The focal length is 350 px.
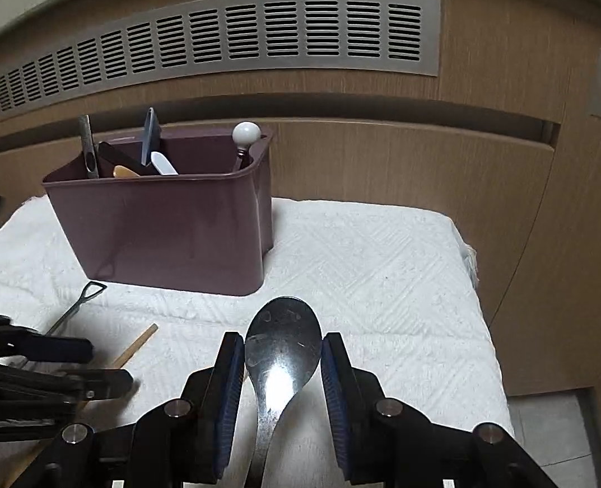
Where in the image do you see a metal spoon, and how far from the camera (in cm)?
(278,360), 12.1 cm

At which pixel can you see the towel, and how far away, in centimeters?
(396, 298), 25.9 centimeters

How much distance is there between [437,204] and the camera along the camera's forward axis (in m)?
0.358

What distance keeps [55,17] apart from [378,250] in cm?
45.6

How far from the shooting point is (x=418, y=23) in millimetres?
254

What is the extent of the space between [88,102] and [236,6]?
21.3 cm

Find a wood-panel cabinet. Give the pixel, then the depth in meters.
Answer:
(452, 153), 0.323 meters

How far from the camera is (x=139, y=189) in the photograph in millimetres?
213

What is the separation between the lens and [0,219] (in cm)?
47.7

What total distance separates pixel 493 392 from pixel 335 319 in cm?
12.5

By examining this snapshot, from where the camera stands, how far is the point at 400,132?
1.054ft

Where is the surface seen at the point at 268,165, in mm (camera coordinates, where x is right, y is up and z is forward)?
(-25, 61, 263)

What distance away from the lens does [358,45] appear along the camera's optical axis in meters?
0.276

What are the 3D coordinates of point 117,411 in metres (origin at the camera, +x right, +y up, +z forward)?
(-0.116, -0.107, 0.179)

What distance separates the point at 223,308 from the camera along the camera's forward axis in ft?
0.836

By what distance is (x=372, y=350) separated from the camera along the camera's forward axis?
21.9 cm

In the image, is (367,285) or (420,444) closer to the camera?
(420,444)

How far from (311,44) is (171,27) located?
14.3 centimetres

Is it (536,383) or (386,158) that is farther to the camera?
(536,383)

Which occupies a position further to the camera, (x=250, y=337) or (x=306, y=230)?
(x=306, y=230)
